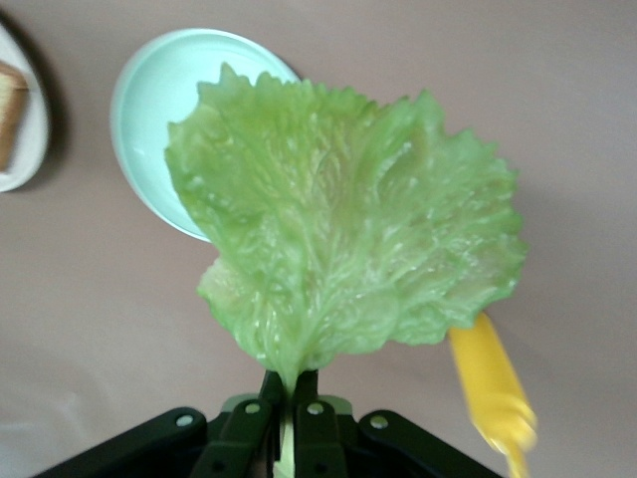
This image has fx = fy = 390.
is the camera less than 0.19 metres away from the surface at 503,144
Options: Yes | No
No
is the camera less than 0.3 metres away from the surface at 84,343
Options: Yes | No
No
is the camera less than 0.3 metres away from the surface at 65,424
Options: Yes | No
No
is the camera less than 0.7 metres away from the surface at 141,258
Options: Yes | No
Yes
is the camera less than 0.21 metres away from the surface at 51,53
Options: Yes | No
No
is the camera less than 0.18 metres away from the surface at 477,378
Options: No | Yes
No
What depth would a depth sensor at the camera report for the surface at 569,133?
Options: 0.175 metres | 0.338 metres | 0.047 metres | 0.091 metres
0.338 metres
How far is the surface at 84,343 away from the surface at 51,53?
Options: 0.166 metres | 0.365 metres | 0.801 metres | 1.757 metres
0.365 metres
